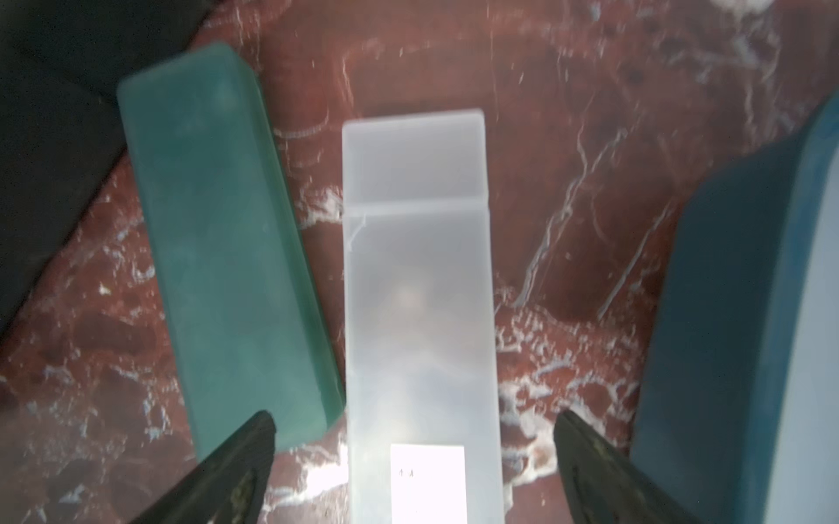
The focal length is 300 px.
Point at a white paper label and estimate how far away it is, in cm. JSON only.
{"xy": [426, 468], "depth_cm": 13.8}
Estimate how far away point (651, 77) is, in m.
0.16
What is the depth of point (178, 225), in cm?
15.0
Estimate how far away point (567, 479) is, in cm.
8.8
